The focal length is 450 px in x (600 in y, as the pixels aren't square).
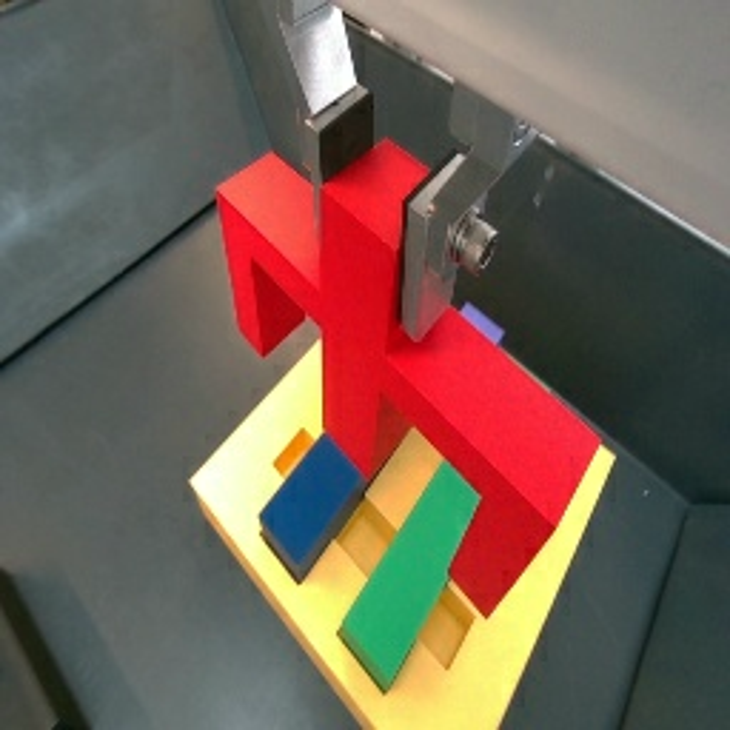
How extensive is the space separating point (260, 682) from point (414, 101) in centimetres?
38.9

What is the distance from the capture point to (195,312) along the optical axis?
1.506 feet

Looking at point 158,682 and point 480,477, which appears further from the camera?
point 158,682

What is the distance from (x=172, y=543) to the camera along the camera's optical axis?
1.159 feet

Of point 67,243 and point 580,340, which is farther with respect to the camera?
point 67,243

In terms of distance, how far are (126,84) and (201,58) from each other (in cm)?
8.9

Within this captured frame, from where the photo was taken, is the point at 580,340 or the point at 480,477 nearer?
the point at 480,477

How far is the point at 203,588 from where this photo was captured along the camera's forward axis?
0.339 m

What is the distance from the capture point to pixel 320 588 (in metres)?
0.292

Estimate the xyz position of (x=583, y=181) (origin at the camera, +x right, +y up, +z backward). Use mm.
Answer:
(184, 112, -359)

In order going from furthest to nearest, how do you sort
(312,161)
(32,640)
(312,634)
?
(32,640) → (312,634) → (312,161)

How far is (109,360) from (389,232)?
1.289 feet

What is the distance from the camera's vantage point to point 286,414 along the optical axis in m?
0.349

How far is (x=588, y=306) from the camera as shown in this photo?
389mm

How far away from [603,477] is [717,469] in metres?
0.117

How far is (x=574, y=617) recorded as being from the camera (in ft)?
1.127

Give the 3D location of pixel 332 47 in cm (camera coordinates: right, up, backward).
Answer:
(-0.7, 6.7, -12.4)

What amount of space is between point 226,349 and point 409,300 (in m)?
0.341

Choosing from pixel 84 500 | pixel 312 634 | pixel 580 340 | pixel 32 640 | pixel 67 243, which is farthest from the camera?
pixel 67 243

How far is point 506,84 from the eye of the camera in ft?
0.231

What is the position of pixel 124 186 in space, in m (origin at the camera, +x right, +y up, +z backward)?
(-0.249, 0.143, -0.472)

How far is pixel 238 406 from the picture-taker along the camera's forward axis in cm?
41.2

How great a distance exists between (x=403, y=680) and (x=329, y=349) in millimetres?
183
